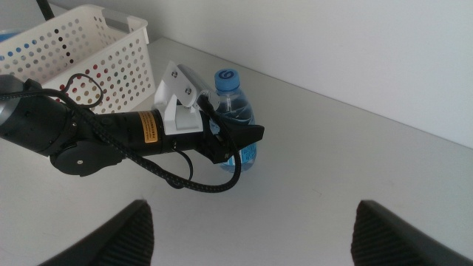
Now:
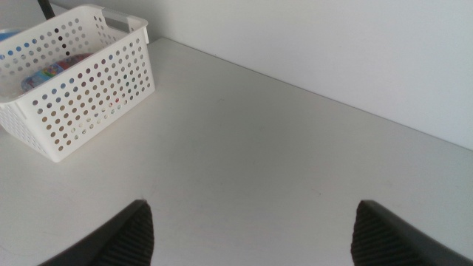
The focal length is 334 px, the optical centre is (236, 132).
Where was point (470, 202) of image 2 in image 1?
[472, 202]
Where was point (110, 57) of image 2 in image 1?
[109, 57]
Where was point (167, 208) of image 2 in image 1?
[167, 209]
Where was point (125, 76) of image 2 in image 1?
[125, 77]
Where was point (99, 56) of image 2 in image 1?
[99, 57]
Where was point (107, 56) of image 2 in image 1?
[107, 57]
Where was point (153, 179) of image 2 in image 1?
[153, 180]
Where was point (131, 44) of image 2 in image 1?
[131, 45]
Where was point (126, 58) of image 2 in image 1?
[125, 58]
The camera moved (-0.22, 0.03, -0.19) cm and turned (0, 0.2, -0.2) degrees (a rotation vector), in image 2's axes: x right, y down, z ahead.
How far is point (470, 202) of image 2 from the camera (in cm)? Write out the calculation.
In image 1: (472, 202)
Lens distortion: small
Corrected for the turn = (472, 202) rotated by (0, -0.2, 0.2) degrees = (470, 203)
Disparity in y = 203 − 202 = 1 px, too small to triangulate
Estimated depth ≈ 46.6 cm
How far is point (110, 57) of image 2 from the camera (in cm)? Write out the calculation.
In image 1: (109, 57)
Lens distortion: small
Corrected for the turn = (109, 57) rotated by (0, -0.2, 0.2) degrees = (108, 56)
Disparity in x = 108 − 110 = -2 px, too small to triangulate
Estimated depth ≈ 54.8 cm
